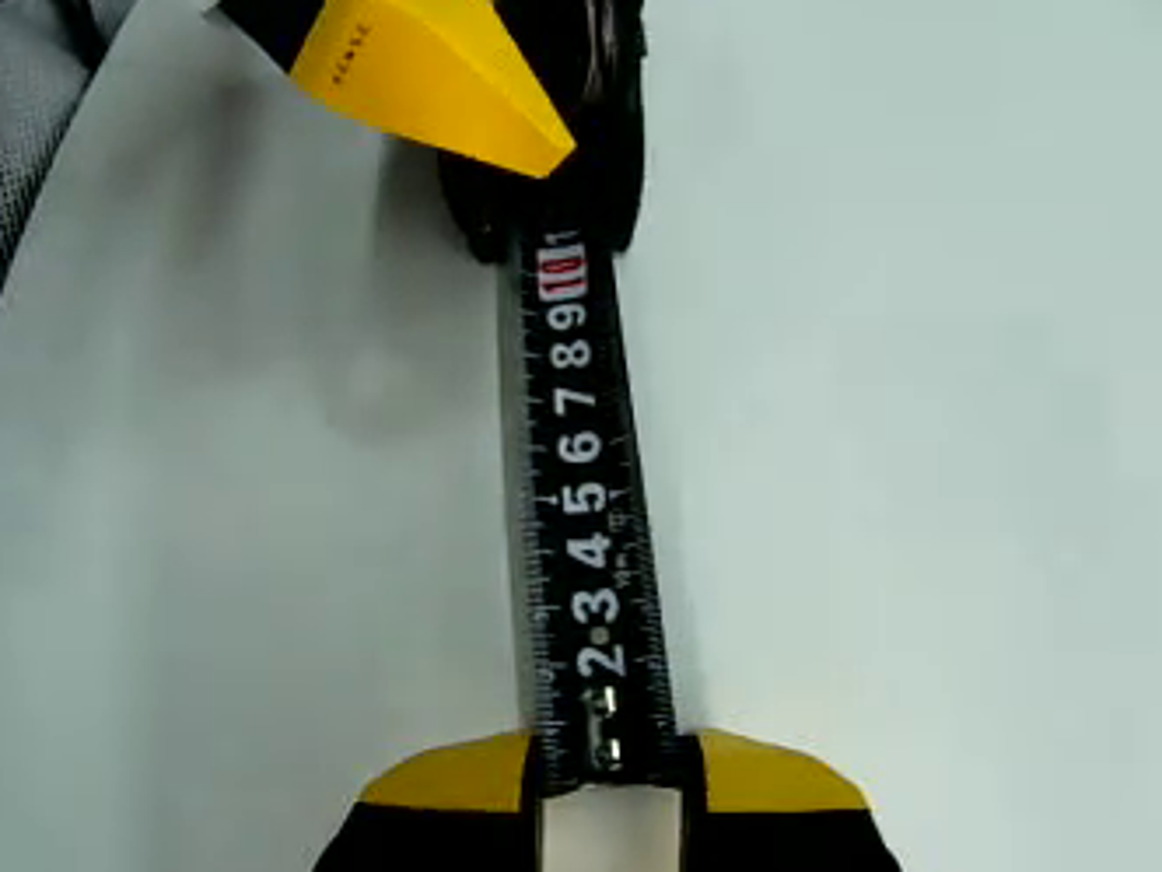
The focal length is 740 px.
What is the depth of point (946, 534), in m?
0.143
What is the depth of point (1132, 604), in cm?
13.2
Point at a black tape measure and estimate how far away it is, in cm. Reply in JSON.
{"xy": [600, 702], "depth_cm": 10.9}
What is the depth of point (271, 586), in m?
0.144
